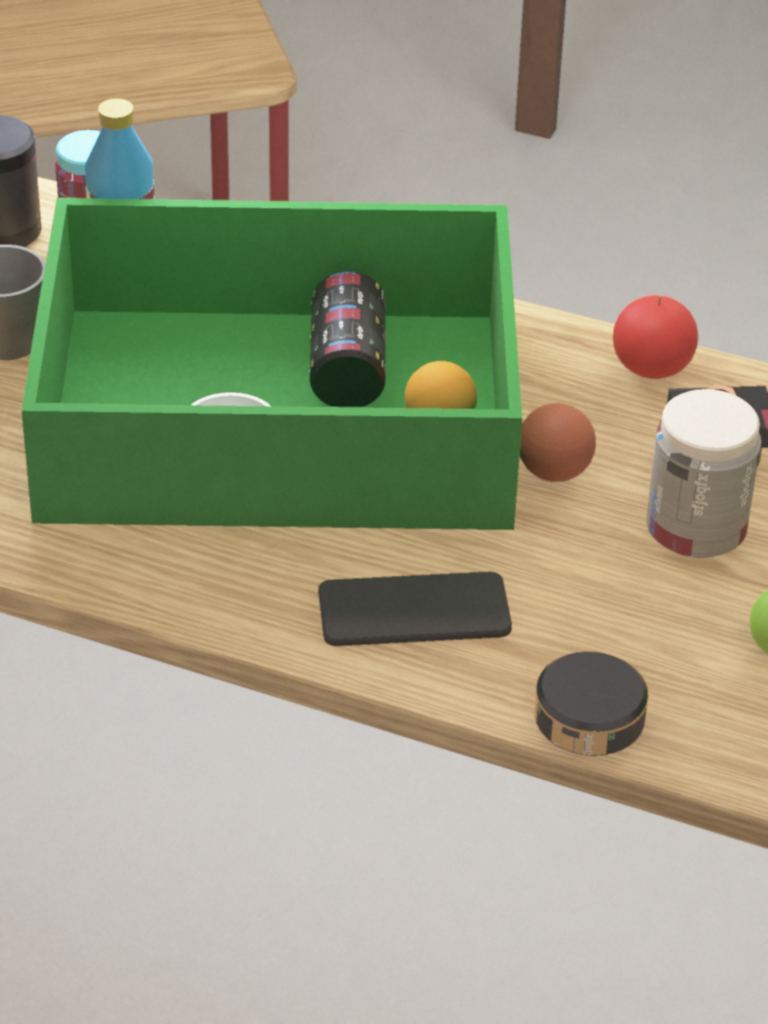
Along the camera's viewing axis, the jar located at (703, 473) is 2.03 m out.
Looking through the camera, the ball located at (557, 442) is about 2.12 m away.
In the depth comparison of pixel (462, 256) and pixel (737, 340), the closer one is pixel (462, 256).
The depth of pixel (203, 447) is 2.06 m.
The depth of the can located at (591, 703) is 1.92 m.
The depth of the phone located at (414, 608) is 2.04 m.
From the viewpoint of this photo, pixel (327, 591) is 2.05 m away.
